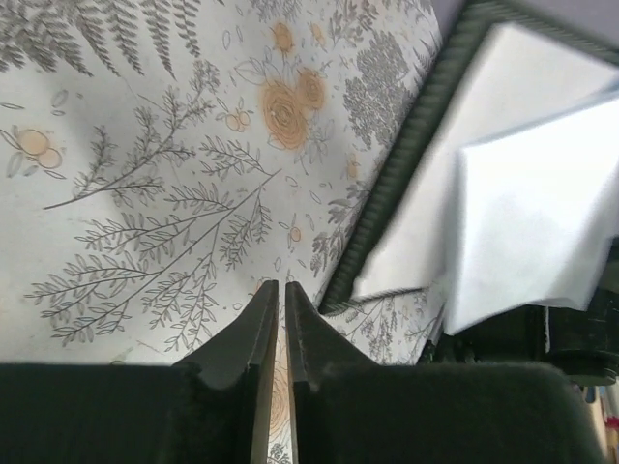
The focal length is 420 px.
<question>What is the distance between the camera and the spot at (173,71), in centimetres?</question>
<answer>About 20.5 centimetres.</answer>
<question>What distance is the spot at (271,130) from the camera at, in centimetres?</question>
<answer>About 25.6 centimetres.</answer>
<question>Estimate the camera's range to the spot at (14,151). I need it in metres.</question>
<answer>About 0.144 metres.</answer>
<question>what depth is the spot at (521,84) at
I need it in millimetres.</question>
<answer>About 117 millimetres.</answer>
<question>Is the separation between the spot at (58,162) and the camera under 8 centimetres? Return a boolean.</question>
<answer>False</answer>
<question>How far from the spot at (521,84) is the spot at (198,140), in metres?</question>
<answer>About 0.149 metres.</answer>
